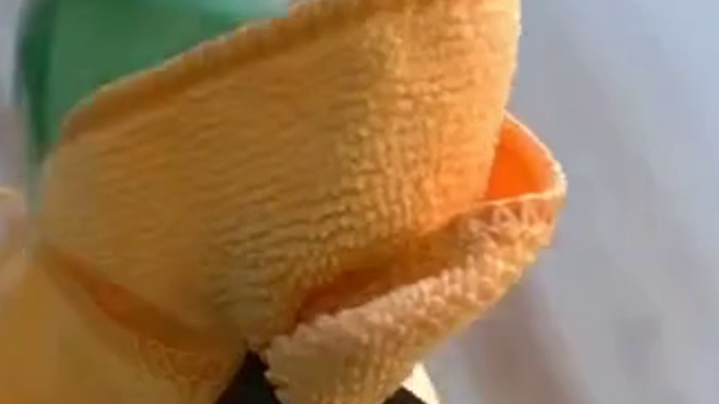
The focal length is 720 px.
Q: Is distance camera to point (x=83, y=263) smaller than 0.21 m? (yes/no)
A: yes
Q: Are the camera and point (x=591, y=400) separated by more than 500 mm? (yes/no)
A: no
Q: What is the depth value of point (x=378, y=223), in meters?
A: 0.094 m
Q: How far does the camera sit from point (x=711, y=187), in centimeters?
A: 35.3 cm
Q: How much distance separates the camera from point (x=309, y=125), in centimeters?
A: 9.4 cm
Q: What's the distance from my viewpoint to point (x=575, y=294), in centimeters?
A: 31.7 cm
